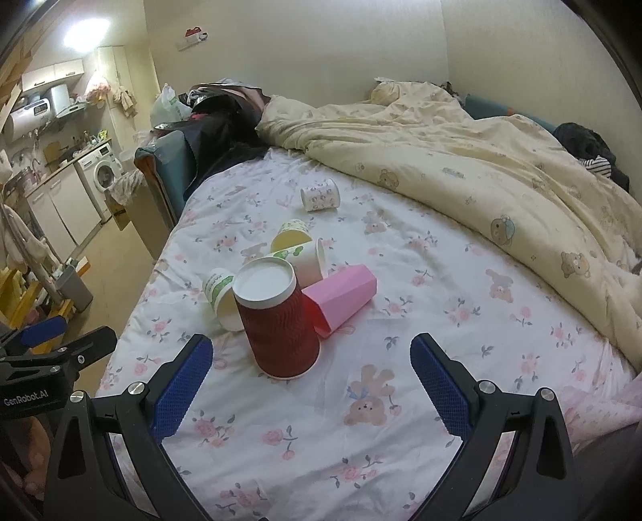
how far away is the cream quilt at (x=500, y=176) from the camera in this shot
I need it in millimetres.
About 433 millimetres.
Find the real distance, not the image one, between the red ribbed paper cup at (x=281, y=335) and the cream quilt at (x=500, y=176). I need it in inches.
About 23.4 inches.
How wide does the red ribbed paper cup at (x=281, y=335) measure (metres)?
About 0.060 metres.
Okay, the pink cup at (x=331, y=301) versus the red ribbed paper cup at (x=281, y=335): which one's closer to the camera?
The red ribbed paper cup.
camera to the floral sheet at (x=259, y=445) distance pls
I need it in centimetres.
About 20.2 centimetres.
